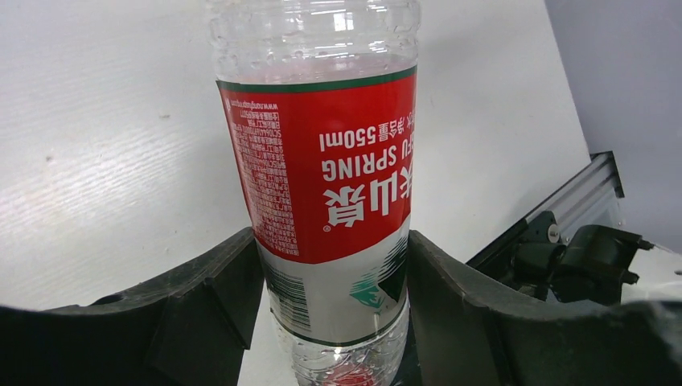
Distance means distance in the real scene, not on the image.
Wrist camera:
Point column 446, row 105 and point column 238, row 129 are 40.3 cm apart.
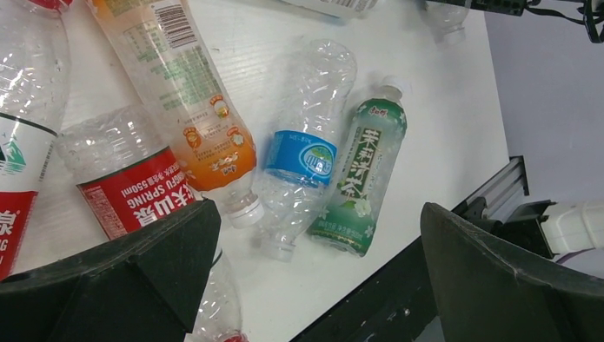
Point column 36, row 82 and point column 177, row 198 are 10.6 cm apart.
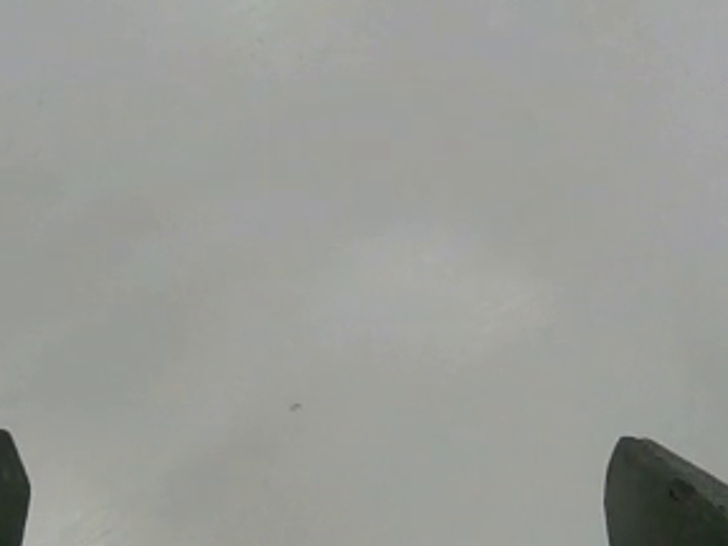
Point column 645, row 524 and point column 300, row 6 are 28.6 cm apart.
